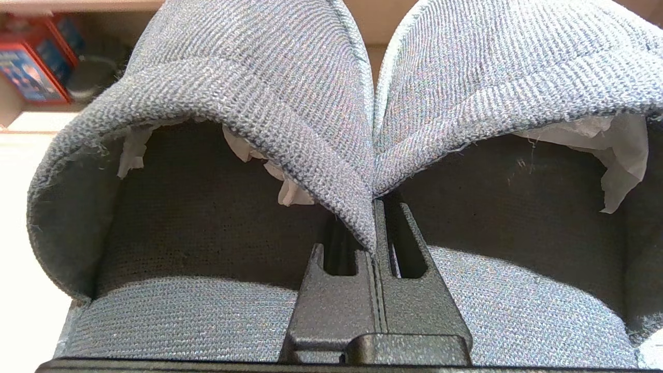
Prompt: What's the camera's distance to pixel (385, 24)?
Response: 118.8 centimetres

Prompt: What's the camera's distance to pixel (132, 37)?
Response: 116.2 centimetres

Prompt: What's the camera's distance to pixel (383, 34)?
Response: 119.7 centimetres

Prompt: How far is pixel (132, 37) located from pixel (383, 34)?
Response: 88.1 centimetres

